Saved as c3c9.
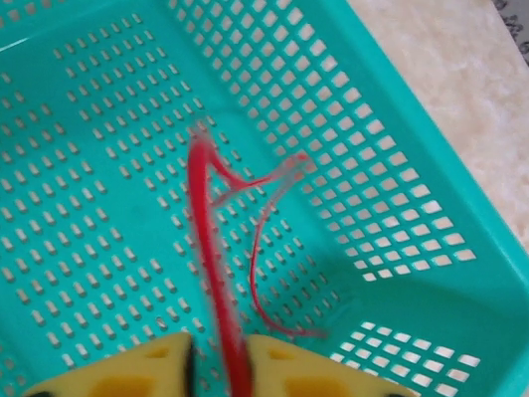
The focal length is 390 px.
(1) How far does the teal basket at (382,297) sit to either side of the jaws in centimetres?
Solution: Roughly 10.9 cm right.
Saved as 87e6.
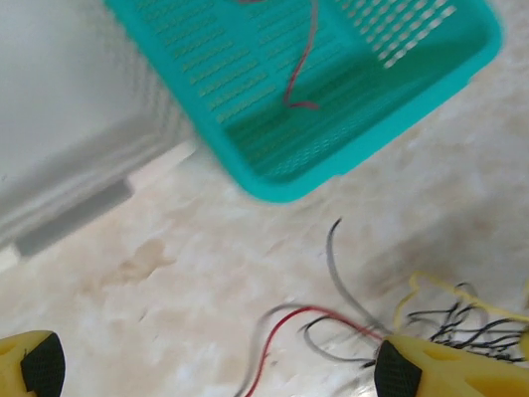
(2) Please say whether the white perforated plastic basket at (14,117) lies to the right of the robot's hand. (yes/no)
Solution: no
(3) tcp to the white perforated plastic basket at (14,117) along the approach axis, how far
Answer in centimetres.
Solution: 26.1 cm in the pointing direction.
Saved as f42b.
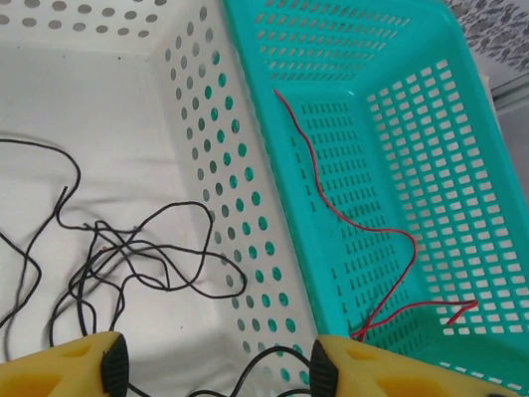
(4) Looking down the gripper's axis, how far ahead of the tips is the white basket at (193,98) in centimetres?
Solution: Estimated 19.7 cm.
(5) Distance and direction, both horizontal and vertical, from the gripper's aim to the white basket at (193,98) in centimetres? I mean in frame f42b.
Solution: 1.7 cm left and 2.5 cm up.
